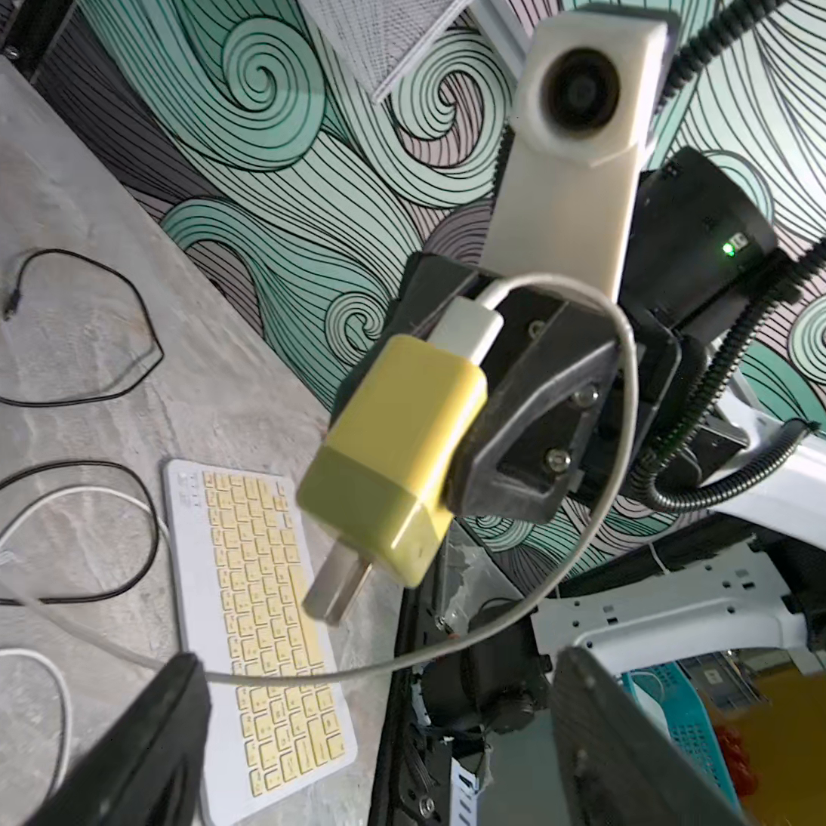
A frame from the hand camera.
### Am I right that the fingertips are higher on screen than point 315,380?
no

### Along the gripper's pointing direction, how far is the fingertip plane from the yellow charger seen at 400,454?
26 millimeters

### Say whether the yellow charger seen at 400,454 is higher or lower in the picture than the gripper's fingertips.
higher

